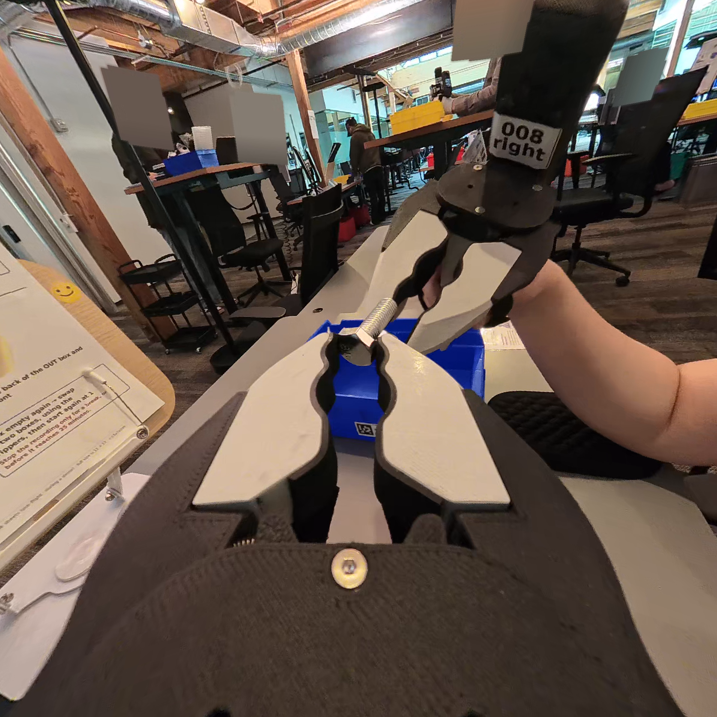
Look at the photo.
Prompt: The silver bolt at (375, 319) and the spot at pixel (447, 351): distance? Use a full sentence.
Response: The spot at pixel (447, 351) lies at a distance from the silver bolt at (375, 319) of about 427 mm.

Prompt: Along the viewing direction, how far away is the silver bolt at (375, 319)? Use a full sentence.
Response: The range from the camera to the silver bolt at (375, 319) is 136 mm.

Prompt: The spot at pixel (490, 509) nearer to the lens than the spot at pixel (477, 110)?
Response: Yes.

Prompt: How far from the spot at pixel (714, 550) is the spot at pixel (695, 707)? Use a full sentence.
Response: The estimated distance from the spot at pixel (714, 550) to the spot at pixel (695, 707) is 130 mm.

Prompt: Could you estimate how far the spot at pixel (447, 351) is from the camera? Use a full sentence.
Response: From the look of it, the spot at pixel (447, 351) is 535 mm from the camera.

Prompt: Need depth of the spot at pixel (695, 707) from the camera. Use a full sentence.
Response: The estimated depth of the spot at pixel (695, 707) from the camera is 206 mm.

